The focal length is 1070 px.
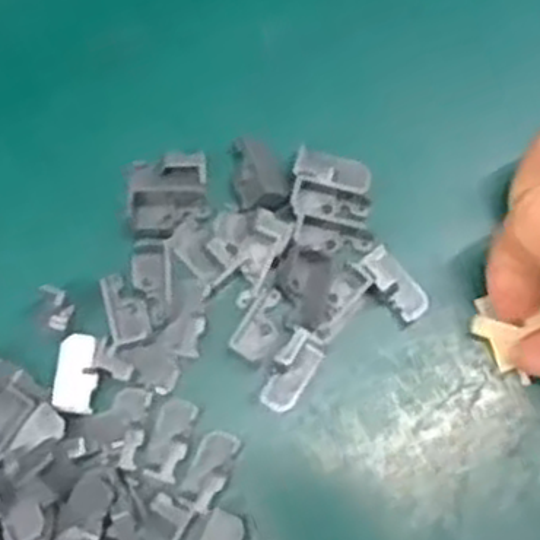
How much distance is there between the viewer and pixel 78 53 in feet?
1.008

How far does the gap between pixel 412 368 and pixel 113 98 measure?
114mm

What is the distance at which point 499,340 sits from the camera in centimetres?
28.9

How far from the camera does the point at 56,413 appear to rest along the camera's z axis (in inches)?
10.83

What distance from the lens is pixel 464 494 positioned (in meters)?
0.283

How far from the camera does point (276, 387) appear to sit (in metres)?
0.285

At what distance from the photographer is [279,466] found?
0.284 metres

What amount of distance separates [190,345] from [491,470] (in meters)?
0.086

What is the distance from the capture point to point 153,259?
0.290 meters

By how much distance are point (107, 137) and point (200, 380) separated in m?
0.075

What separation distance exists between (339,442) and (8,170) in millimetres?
118

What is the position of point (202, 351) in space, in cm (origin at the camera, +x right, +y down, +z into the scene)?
(-1.8, 2.2, 28.6)

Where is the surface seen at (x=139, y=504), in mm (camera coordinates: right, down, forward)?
(-33, 59, 271)

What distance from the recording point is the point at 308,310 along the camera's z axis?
289 mm

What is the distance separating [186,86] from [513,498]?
0.480 ft

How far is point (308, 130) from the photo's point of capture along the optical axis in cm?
30.9

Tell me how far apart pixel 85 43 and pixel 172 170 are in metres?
0.047

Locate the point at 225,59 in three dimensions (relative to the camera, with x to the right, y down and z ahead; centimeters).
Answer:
(-1.3, -6.1, 31.2)
